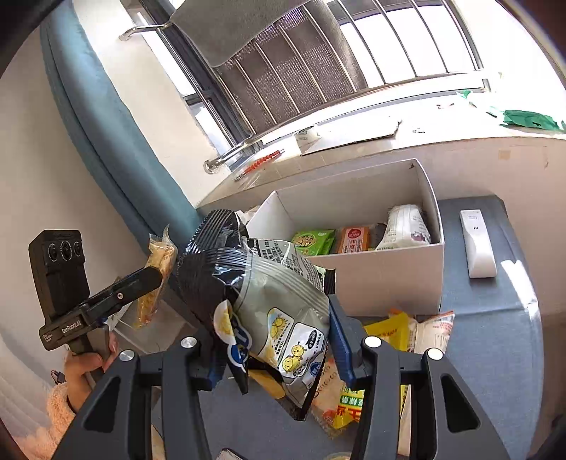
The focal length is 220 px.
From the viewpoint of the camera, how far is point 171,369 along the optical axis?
0.198 ft

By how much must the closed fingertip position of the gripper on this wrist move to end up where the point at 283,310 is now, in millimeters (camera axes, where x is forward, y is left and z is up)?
(-40, -1, 9)

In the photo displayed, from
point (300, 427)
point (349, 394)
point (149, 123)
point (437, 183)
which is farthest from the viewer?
point (149, 123)

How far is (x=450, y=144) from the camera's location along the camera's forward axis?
0.880 feet

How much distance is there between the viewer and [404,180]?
1.000ft

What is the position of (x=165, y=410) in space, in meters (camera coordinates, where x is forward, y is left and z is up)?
(0.043, 0.033, -0.048)

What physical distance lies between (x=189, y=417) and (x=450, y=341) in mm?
265

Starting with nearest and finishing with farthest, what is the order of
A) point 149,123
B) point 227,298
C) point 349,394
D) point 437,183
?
point 227,298 → point 349,394 → point 437,183 → point 149,123

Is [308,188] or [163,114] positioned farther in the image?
[163,114]

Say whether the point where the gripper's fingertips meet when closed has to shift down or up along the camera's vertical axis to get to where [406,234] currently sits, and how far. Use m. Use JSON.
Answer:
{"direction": "up", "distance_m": 0.047}

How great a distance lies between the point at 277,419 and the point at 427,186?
35.1 centimetres

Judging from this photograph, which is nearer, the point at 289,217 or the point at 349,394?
the point at 349,394

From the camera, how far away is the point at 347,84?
0.615 metres

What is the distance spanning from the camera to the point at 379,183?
0.331 m

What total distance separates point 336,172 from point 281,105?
1.903ft

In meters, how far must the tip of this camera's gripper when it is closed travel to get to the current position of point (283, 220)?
0.340

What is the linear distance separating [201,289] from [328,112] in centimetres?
90.9

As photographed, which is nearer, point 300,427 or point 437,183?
point 300,427

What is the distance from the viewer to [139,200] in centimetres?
58.8

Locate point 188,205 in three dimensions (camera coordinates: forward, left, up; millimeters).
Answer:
(688, 309, 132)

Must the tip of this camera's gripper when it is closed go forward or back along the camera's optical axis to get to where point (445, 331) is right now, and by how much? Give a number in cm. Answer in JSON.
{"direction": "forward", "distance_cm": 2.1}

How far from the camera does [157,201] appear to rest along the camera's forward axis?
0.601 metres

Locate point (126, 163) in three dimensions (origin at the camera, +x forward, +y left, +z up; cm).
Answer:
(51.7, 46.8, 24.9)

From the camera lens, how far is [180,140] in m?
0.742

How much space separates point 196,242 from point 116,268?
1.097m

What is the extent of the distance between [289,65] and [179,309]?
121.8cm

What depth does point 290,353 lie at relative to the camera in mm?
86
